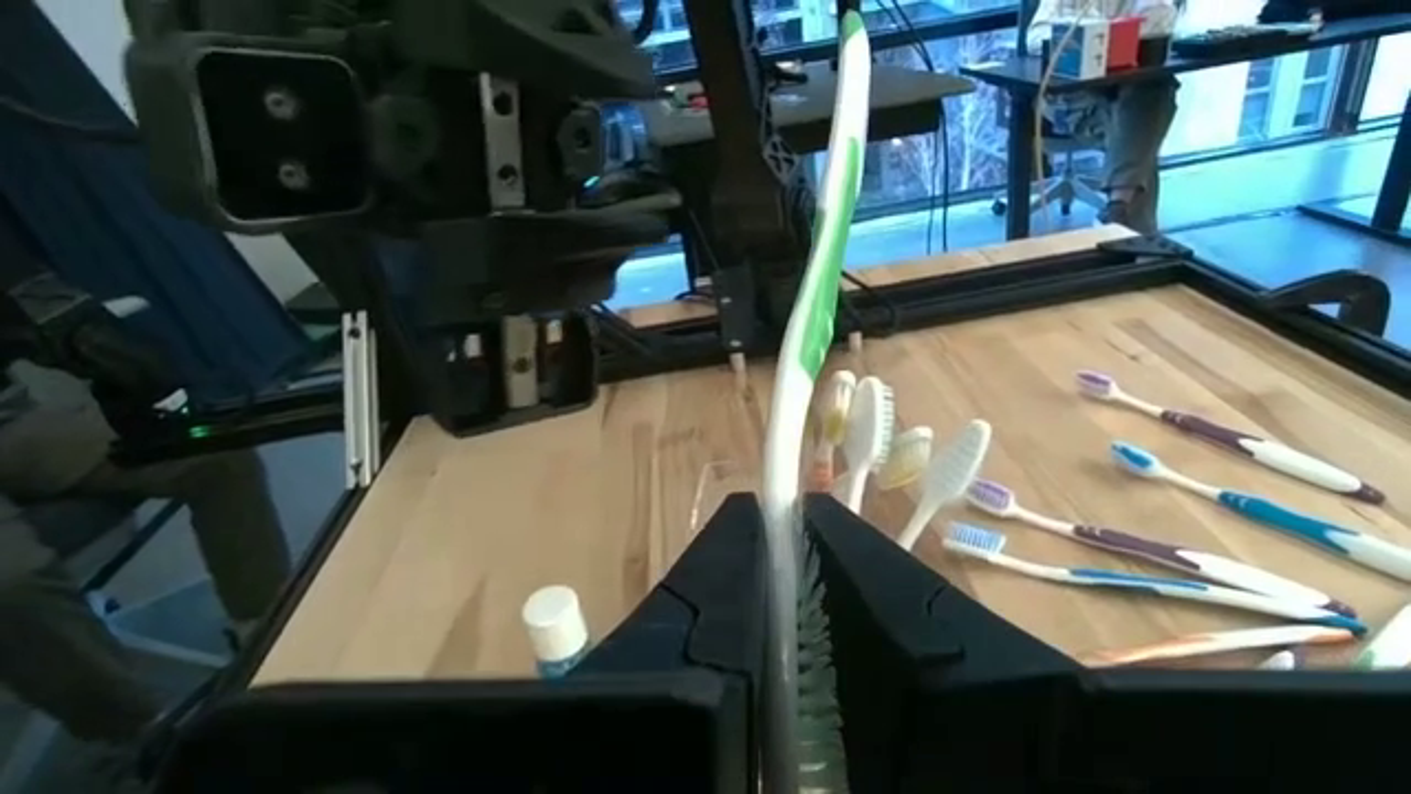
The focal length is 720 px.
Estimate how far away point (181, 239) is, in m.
2.436
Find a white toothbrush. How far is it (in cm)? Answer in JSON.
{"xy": [1345, 541], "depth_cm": 35.3}
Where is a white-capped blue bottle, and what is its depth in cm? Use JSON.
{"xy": [556, 625], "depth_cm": 27.8}
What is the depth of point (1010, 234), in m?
2.665
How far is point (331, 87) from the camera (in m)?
0.193
